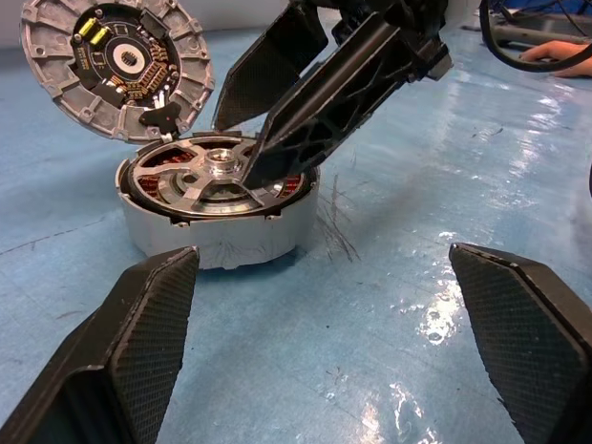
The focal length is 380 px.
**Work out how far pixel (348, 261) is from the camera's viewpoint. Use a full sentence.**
Pixel (348, 261) sits 20.0cm from the camera.

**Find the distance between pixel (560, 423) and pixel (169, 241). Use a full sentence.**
As the crow flies, pixel (560, 423) to pixel (169, 241) is 14.4cm.

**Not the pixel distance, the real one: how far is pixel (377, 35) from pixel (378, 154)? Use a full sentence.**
The direct distance between pixel (377, 35) and pixel (378, 154) works out to 18.4cm.

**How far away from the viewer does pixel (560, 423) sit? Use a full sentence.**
Along the camera's viewing axis, pixel (560, 423) is 6.3cm out.

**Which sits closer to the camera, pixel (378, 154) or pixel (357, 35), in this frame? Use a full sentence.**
Weighing pixel (378, 154) against pixel (357, 35) for camera distance, the nearer is pixel (357, 35).

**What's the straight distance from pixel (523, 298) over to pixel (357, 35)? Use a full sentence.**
A string stretched from pixel (523, 298) to pixel (357, 35) would measure 10.2cm.

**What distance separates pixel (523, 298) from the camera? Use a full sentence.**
Pixel (523, 298) appears at a camera distance of 7.4cm.

